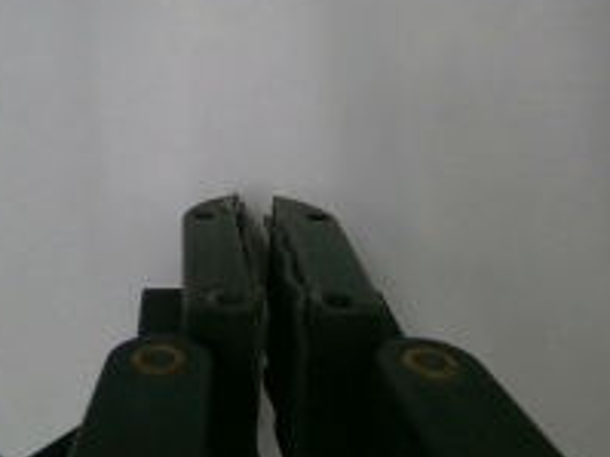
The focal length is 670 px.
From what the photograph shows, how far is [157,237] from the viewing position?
4.55 inches

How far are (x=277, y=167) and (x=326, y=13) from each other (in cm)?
3.0

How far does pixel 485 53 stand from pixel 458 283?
0.137 ft

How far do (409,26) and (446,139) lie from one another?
0.022m

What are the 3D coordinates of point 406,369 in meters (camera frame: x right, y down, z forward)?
(0.010, 0.014, 0.070)

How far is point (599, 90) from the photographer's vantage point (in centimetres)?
12.8

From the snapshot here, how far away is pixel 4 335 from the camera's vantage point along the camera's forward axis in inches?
4.34

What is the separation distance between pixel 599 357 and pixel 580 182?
30 millimetres

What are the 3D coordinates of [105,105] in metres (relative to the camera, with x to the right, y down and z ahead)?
(-0.036, -0.022, 0.117)

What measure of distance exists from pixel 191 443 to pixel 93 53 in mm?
84

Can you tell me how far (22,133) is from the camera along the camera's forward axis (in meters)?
0.114

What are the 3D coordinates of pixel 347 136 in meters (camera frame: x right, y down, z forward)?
(0.007, -0.017, 0.122)

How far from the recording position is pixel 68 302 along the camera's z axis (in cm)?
11.3

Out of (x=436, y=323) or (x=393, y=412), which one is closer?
(x=393, y=412)

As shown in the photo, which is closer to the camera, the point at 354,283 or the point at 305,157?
the point at 354,283

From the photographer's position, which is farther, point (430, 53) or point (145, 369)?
point (430, 53)

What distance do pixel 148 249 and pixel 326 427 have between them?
52mm

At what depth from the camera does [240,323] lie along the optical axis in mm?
75

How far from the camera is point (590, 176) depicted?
0.126 meters

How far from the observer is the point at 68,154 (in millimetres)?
115

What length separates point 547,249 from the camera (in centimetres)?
12.4
